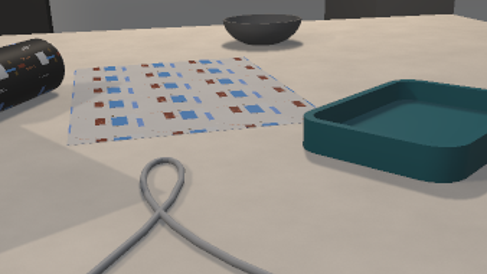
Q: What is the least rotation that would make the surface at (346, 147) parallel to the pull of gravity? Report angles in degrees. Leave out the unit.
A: 0
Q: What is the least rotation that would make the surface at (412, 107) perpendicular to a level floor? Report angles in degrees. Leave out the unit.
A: 89
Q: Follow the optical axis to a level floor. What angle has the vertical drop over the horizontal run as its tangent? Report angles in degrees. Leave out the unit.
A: 18
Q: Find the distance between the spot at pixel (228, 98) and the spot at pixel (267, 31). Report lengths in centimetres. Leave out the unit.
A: 27.5
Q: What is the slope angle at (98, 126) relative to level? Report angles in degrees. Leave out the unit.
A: 0
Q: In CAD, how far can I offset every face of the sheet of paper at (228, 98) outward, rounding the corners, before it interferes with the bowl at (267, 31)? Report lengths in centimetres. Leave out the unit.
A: 6.5
